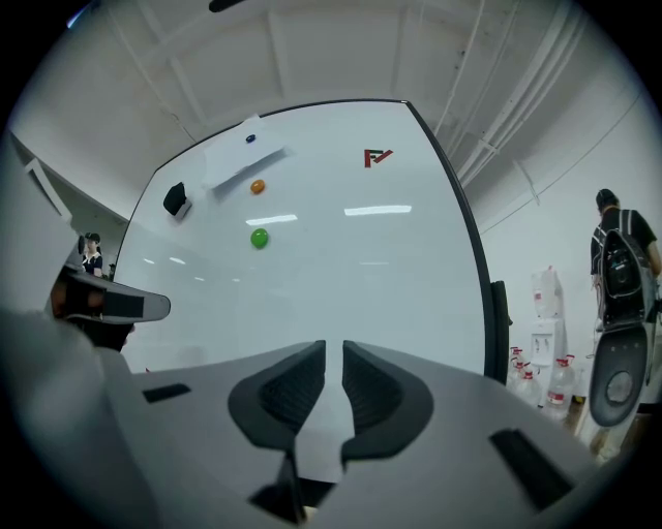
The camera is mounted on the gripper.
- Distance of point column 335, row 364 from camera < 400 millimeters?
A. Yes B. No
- A
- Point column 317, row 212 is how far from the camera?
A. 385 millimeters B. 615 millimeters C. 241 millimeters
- C
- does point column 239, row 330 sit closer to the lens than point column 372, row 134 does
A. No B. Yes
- B
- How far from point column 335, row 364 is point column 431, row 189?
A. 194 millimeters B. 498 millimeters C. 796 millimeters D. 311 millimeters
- D
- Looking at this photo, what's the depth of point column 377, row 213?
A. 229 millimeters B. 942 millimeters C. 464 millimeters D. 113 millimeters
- A
